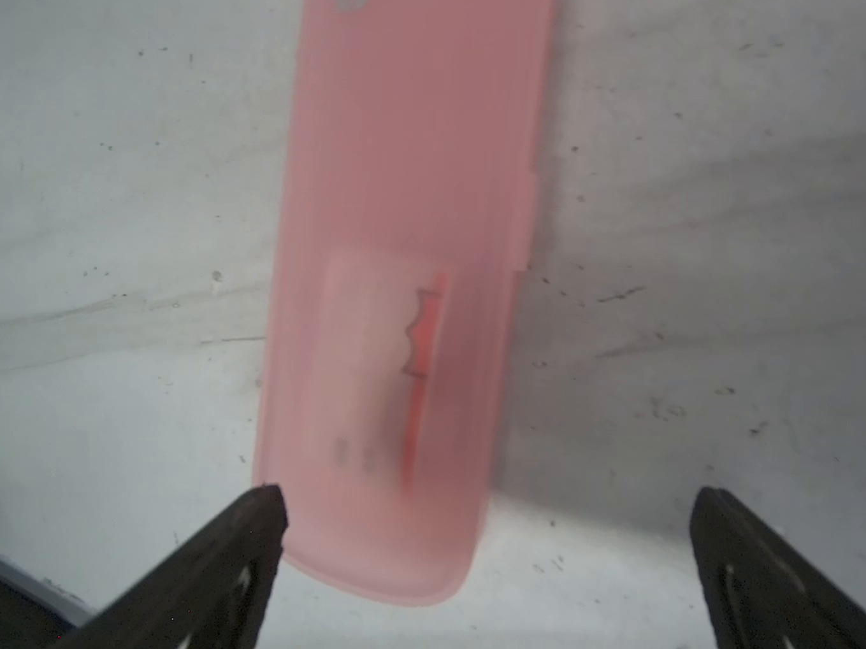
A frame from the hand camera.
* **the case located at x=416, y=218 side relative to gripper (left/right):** left
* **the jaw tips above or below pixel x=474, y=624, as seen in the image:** above
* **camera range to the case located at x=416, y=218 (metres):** 0.127
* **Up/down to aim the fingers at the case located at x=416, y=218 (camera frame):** up
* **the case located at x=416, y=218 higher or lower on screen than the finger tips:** higher
